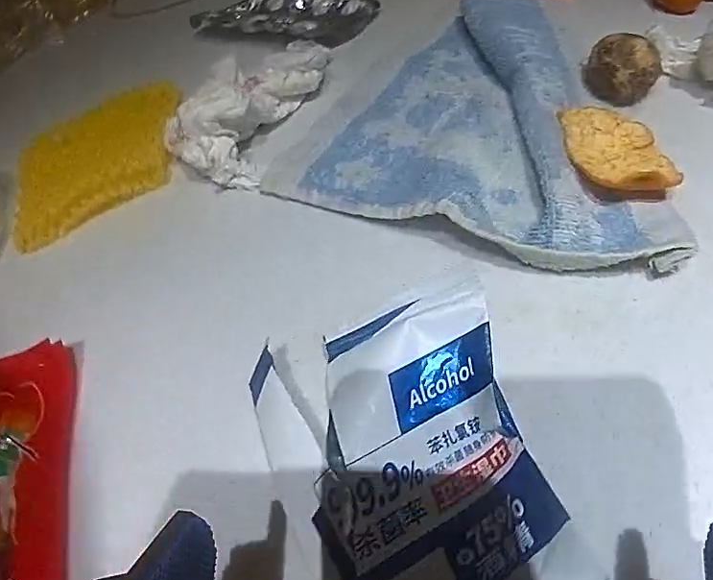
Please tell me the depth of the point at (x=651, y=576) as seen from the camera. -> 12.3 centimetres
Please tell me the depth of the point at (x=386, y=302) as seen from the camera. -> 19.3 centimetres
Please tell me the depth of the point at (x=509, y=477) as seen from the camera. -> 13.7 centimetres
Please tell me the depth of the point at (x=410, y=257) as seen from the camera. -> 20.3 centimetres
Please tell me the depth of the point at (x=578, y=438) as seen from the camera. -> 15.1 centimetres
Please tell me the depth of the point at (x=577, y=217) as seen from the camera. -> 18.7 centimetres
